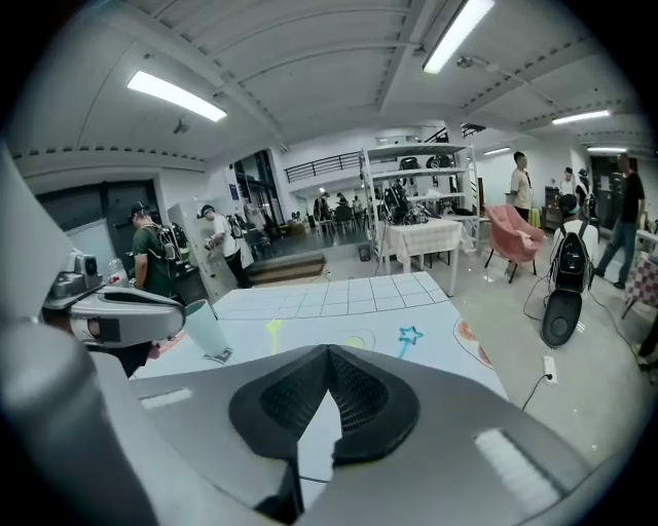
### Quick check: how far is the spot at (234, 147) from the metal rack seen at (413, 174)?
3360 millimeters

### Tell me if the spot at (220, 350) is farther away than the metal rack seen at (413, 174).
no

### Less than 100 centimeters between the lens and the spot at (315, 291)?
yes

